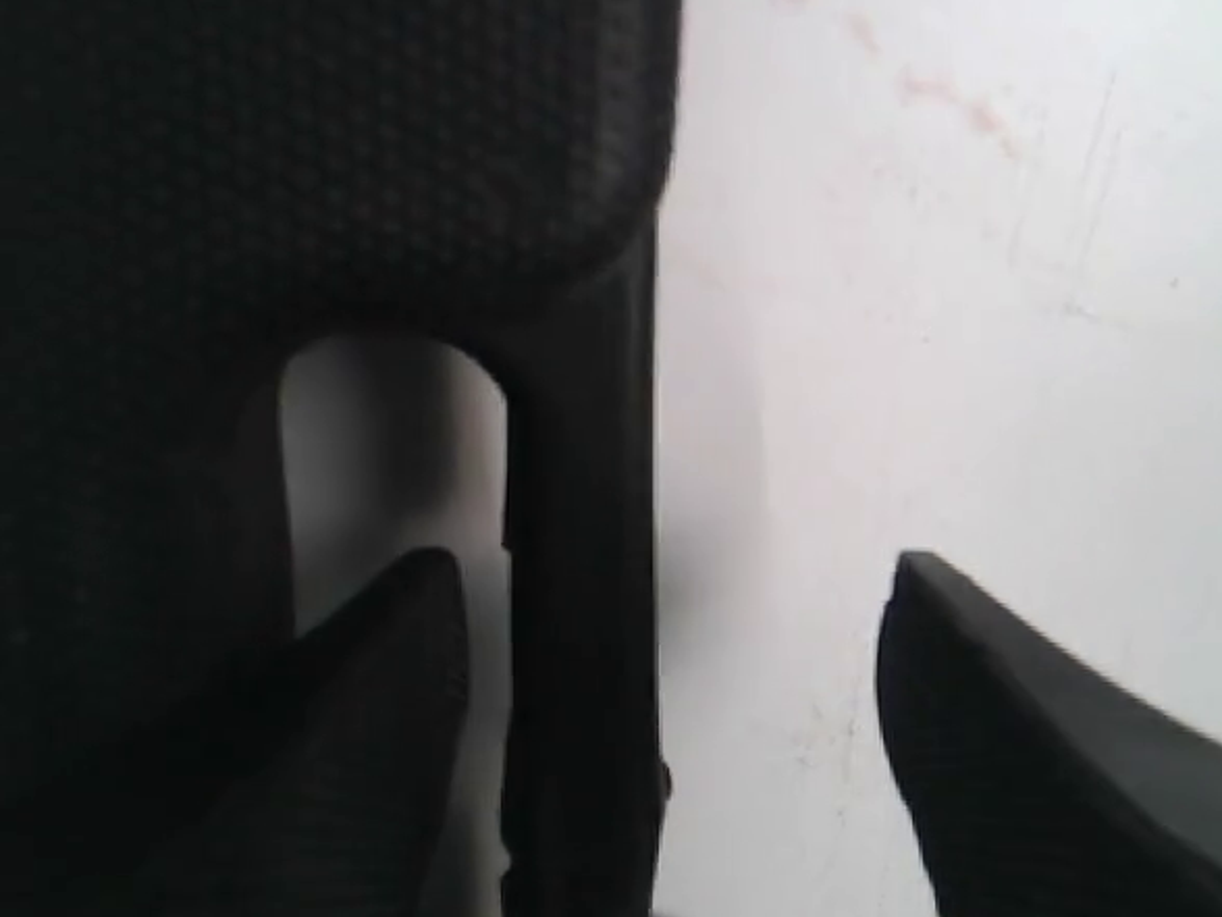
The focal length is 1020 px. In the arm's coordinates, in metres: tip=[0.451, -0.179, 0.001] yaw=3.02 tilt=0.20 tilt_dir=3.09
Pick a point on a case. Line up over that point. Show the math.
Case: at (335, 152)
Spot straight below the gripper: (630, 547)
Offset right in the image ≈ -0.030 m
Offset up in the image ≈ 0.062 m
Image right, in the arm's axes = (cos(yaw), sin(yaw)) = (cos(3.02), sin(3.02)) = (-0.993, 0.121)
Image up, in the arm's axes = (-sin(yaw), cos(yaw)) = (-0.121, -0.993)
Move = offset right · image right + offset up · image up = -0.030 · (-0.993, 0.121) + 0.062 · (-0.121, -0.993) = (0.022, -0.065) m
Target = tip + move = (0.451, -0.179) + (0.022, -0.065) = (0.473, -0.244) m
Distance to move = √(0.022² + (-0.065)²) = 0.069 m
Lined up to begin with (within 0.02 m)? 0.069 ≥ 0.02, so no
